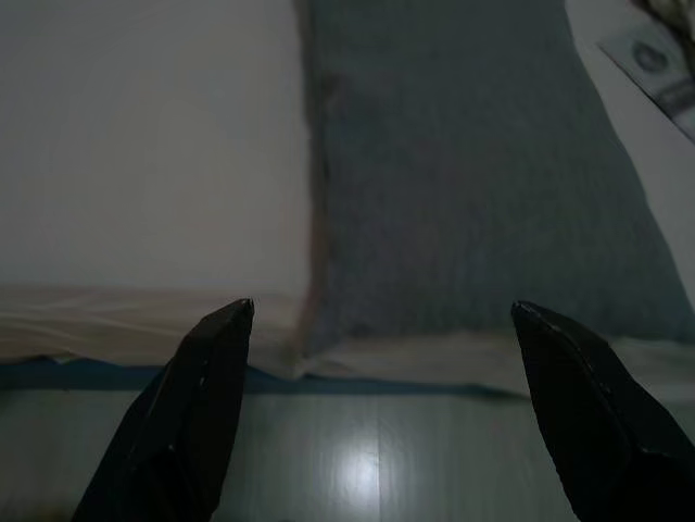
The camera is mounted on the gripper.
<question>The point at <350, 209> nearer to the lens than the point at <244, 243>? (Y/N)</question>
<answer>Y</answer>
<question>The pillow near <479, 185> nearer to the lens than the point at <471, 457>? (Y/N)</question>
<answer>Y</answer>
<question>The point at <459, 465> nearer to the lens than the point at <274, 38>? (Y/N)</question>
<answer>N</answer>
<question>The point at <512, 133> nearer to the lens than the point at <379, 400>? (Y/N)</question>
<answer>Y</answer>
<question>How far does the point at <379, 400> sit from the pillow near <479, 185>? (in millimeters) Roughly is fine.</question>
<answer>around 524 mm</answer>
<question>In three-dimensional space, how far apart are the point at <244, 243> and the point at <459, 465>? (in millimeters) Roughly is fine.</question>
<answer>around 534 mm</answer>
